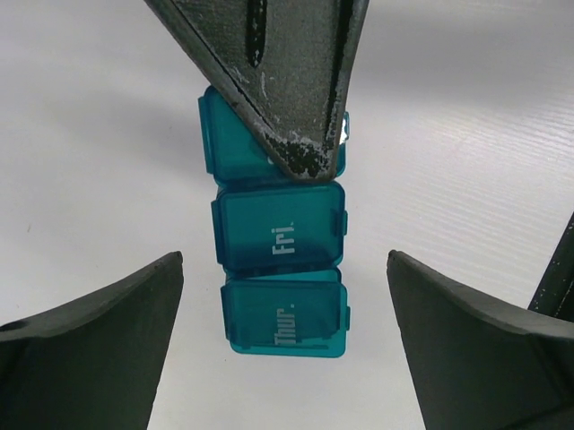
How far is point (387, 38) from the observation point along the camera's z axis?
28.3 centimetres

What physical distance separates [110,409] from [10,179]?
47.2cm

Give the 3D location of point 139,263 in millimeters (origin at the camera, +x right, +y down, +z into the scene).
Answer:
(-165, 51, 383)

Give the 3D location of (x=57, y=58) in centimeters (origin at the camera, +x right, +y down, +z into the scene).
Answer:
(-26.3, -18.0, 39.3)

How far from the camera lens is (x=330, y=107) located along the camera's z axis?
9.1 cm

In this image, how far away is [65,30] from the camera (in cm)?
38.6

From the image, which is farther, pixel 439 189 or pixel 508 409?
pixel 439 189

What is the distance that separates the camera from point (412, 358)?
0.121m

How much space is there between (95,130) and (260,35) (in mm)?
373

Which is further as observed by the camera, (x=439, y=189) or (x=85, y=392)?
(x=439, y=189)

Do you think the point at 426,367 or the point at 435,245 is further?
the point at 435,245

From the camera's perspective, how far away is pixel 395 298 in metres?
0.138

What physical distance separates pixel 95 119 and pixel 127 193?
9.0 centimetres

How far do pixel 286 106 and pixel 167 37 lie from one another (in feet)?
1.060

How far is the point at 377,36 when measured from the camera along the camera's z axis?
11.26 inches

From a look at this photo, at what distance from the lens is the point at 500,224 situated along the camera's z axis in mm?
271

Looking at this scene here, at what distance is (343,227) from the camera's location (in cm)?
11.1

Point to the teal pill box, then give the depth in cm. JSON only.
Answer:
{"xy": [280, 236], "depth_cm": 10.6}
